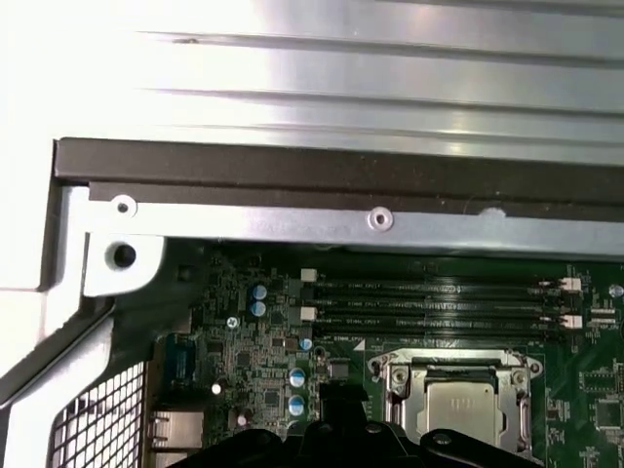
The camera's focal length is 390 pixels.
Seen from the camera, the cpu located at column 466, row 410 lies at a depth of 0.212 meters.
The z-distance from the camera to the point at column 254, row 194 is 0.075 meters.
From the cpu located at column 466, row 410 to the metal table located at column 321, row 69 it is 0.230 meters.
